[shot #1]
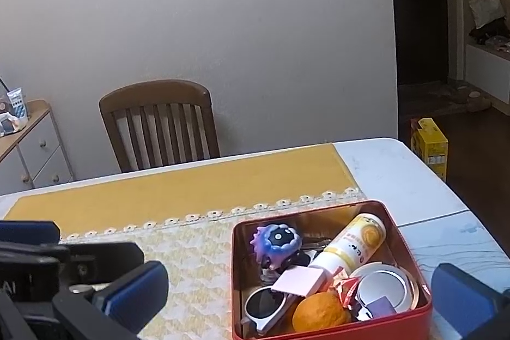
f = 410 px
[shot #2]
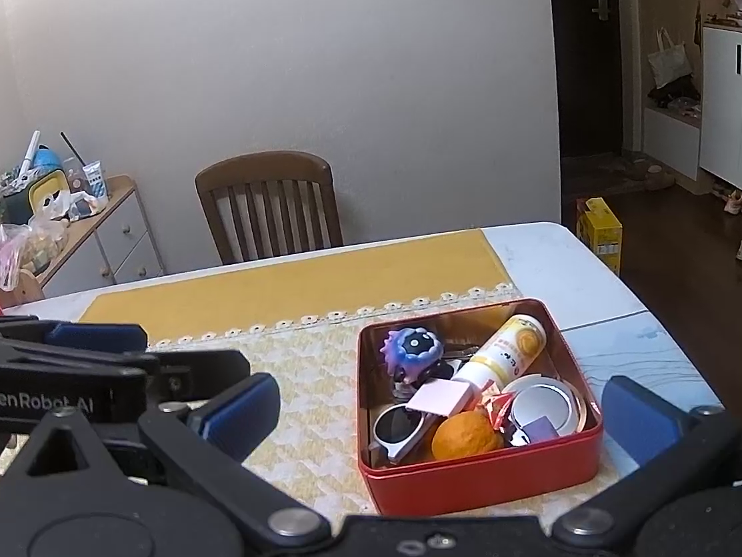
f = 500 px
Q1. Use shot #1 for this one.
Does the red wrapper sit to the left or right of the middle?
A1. right

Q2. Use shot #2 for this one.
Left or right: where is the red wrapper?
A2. right

